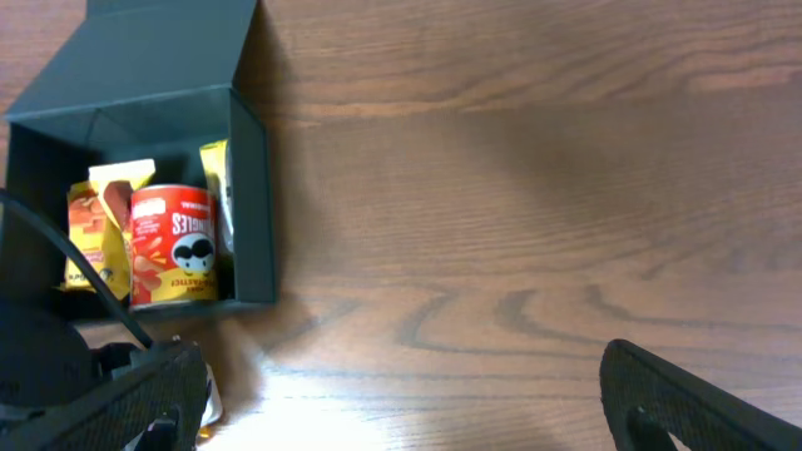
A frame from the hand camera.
- Stitching this image onto the left end of a panorama, would the lid sit nearer the stitch line than the far edge? Format: JSON
- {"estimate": "no"}
- To push the lid off the farther of the photo's left and right edges, which side of it do I poke, left or right? Format: JSON
- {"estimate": "left"}
